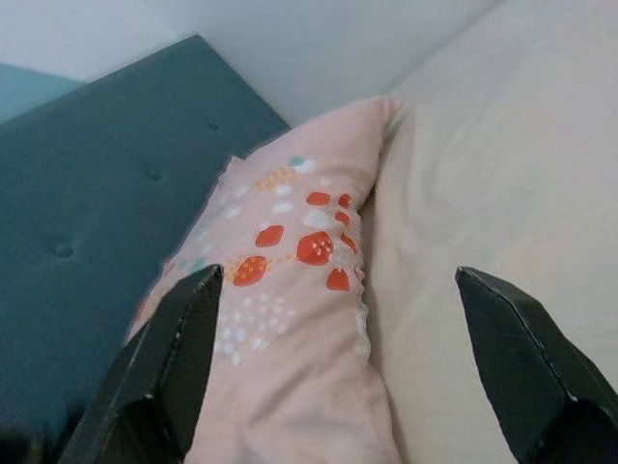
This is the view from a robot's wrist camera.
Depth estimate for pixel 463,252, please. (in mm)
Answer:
Roughly 330 mm.
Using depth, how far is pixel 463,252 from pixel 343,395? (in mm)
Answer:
Roughly 156 mm.
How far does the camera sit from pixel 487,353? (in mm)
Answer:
Roughly 98 mm.
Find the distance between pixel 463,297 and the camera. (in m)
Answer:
Roughly 0.11 m.
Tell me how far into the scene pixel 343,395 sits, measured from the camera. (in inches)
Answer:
Roughly 11 in.
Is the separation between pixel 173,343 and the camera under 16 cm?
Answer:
Yep.
